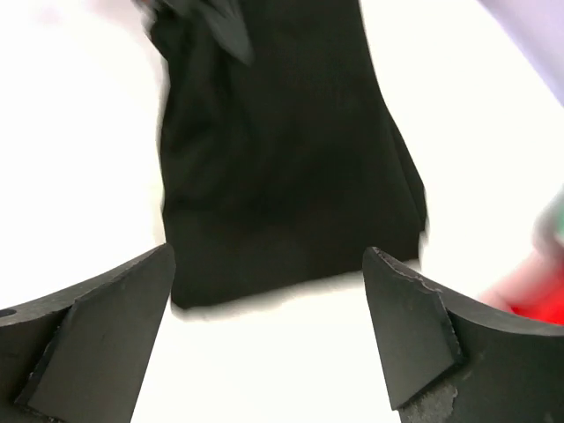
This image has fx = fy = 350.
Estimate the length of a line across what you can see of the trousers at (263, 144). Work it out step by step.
True span ≈ 25.9 cm
Edges: (160, 156), (397, 129)
Apparent span = sqrt((397 - 160)^2 + (156 - 129)^2) = 239 px
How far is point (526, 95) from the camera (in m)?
0.417
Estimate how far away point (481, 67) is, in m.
0.420
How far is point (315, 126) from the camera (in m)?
0.339
